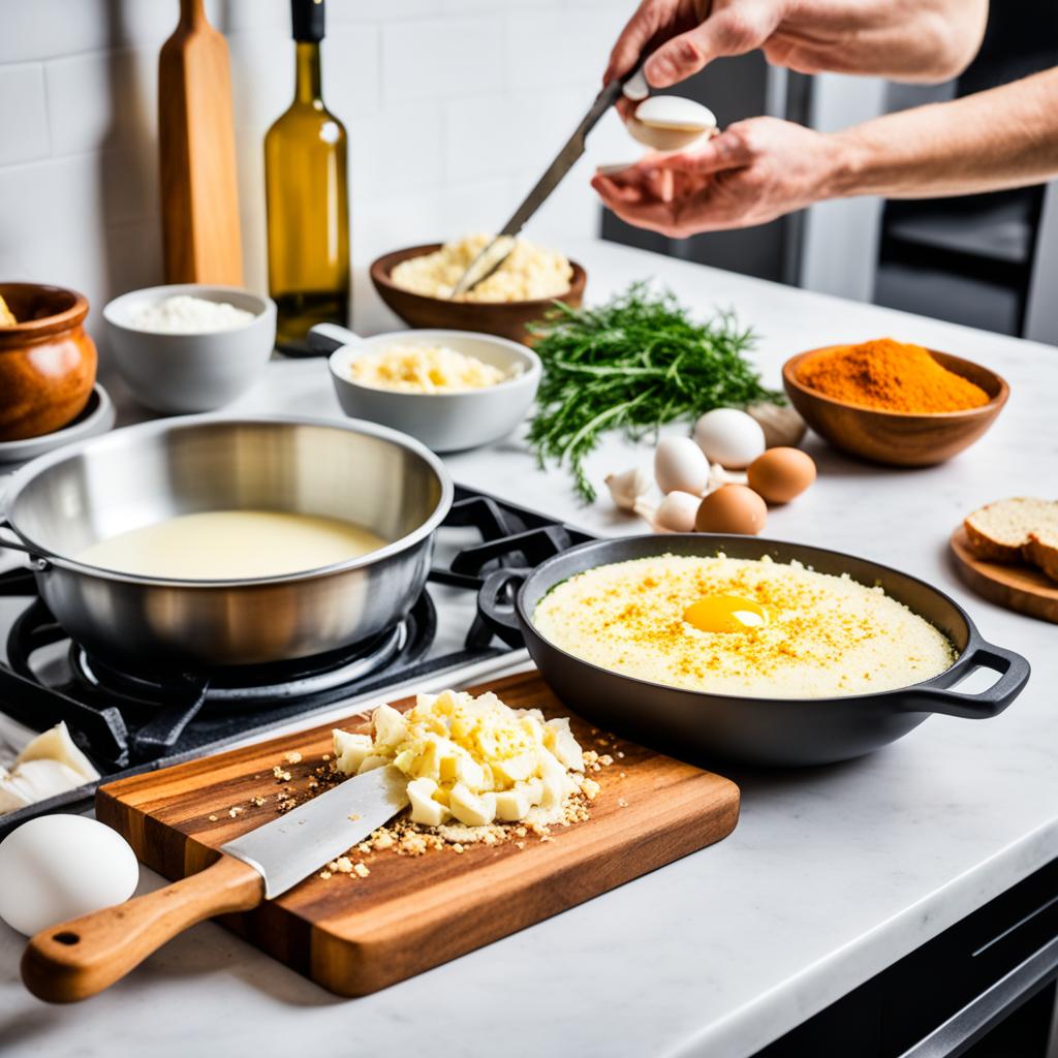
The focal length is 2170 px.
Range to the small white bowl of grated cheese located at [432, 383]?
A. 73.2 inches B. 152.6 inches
A.

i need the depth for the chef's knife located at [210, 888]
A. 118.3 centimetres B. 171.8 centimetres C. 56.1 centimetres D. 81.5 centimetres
A.

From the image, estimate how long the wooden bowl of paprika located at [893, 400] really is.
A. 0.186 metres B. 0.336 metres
A.

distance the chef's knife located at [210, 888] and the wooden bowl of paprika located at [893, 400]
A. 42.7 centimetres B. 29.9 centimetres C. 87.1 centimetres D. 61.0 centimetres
C.

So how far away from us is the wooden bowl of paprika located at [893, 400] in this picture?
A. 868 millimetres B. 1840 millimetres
B.

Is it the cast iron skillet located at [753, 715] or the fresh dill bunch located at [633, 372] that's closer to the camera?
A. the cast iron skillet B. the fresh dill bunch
A.

